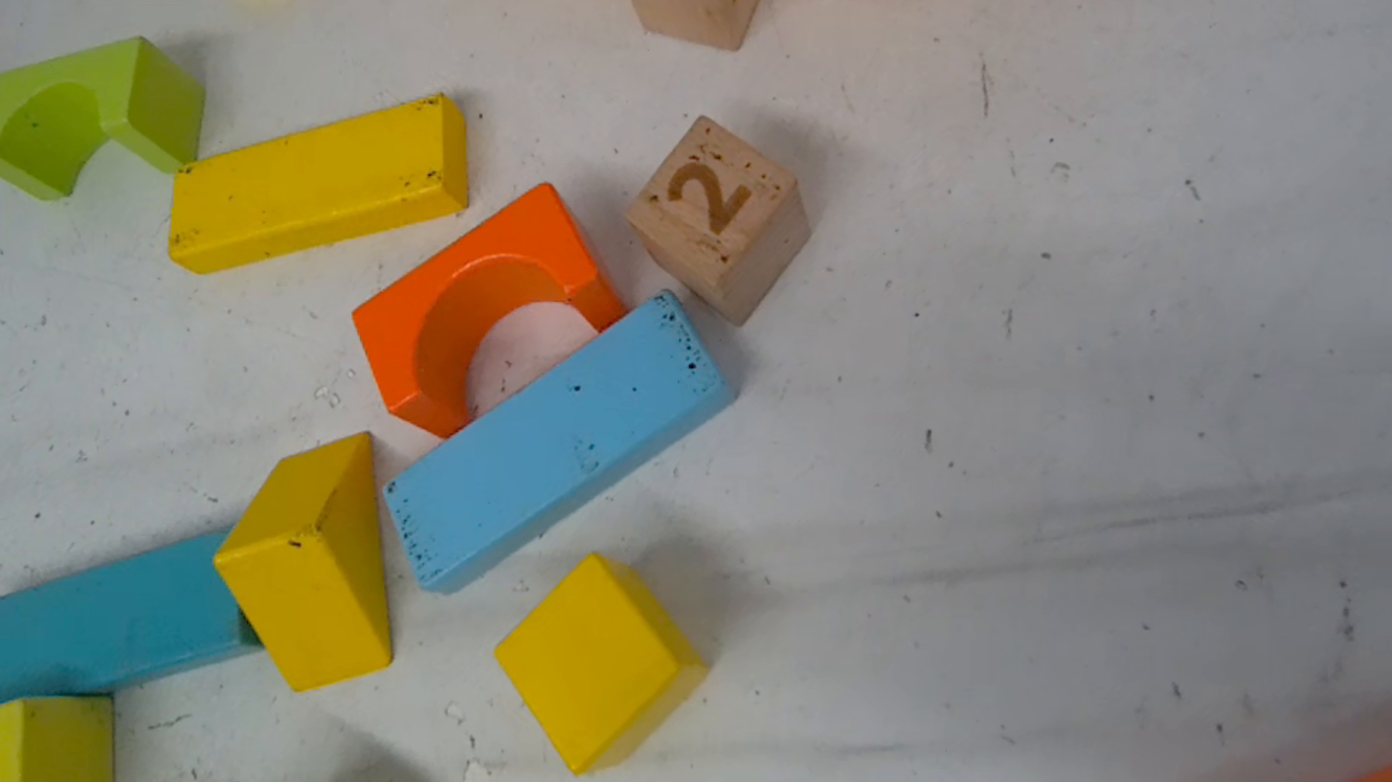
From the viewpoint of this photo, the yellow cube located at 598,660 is 196 millimeters away.
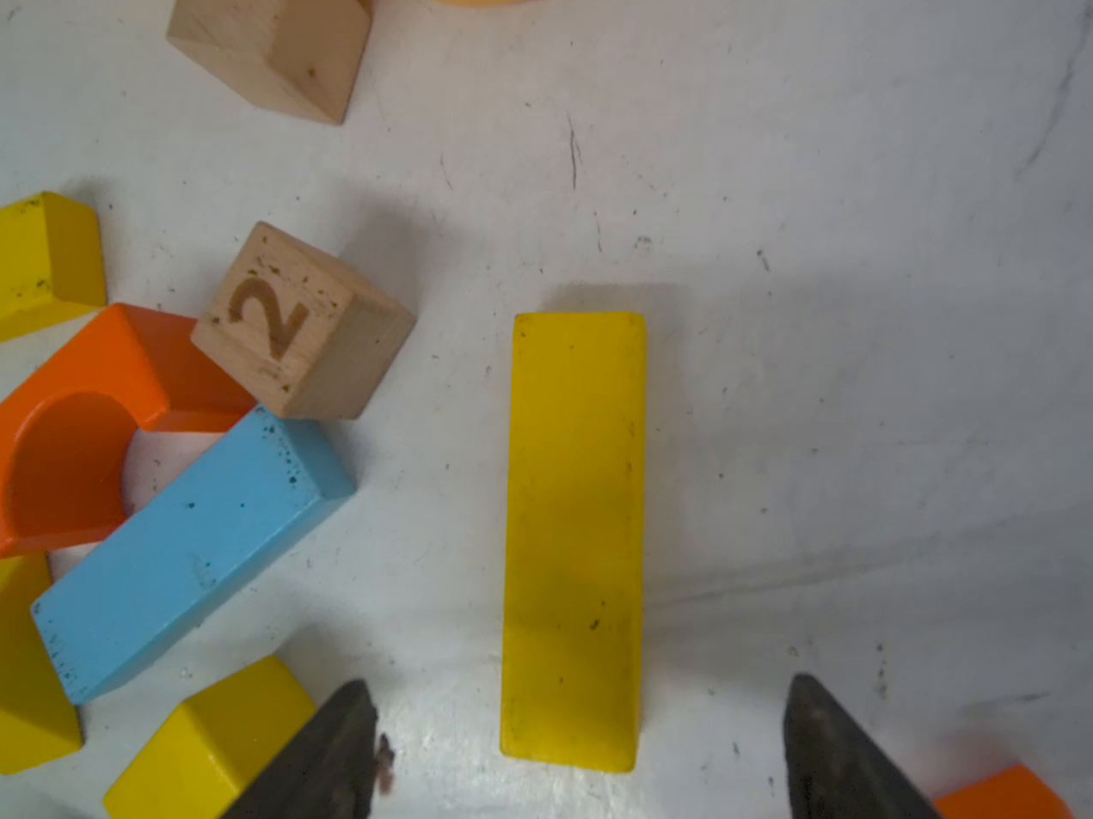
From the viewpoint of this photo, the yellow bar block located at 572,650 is 123 millimeters away.
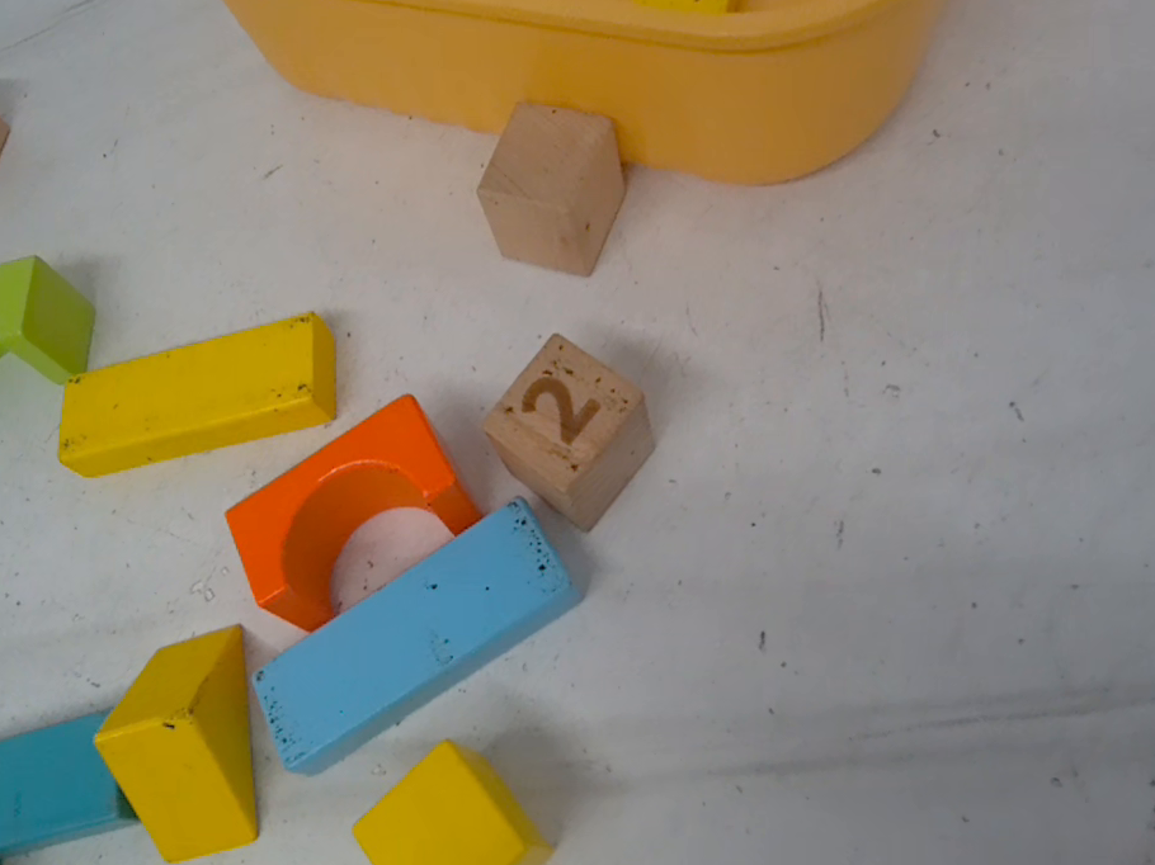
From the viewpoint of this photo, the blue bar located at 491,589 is 218 millimeters away.
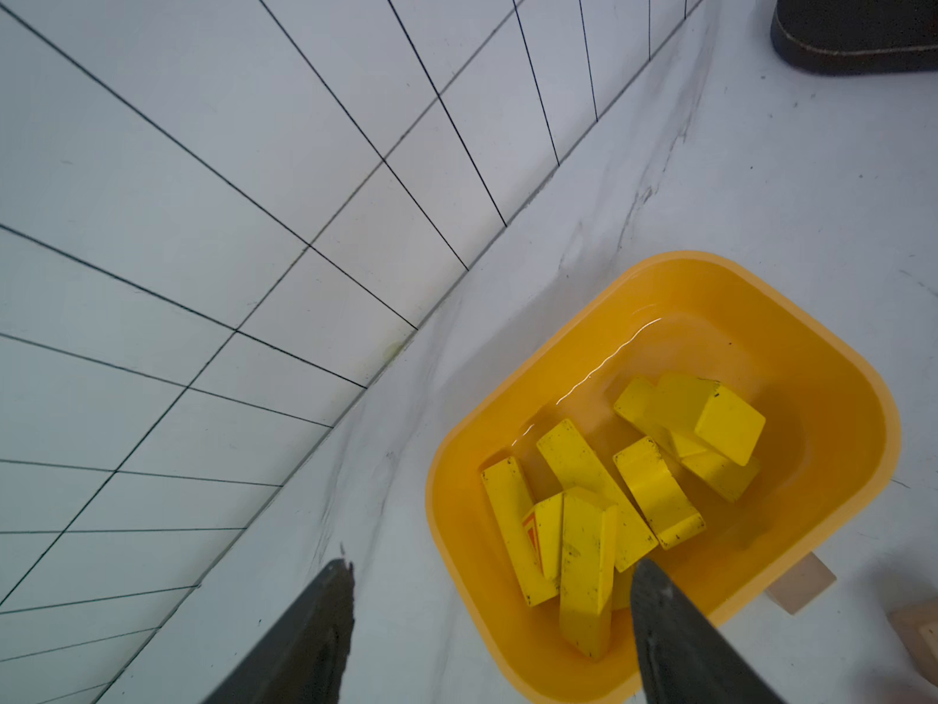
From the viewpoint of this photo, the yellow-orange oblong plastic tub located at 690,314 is 290 millimeters away.
